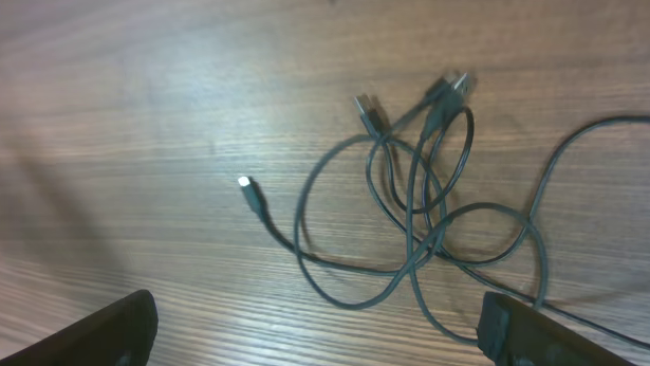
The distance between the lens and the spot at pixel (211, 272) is 319 millimetres.
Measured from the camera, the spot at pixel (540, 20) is 215 millimetres away.
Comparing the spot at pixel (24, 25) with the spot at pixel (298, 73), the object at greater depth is the spot at pixel (24, 25).
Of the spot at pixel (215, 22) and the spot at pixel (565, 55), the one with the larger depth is the spot at pixel (215, 22).
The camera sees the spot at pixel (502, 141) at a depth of 229 millimetres.
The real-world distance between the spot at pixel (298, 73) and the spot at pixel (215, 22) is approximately 90 millimetres.
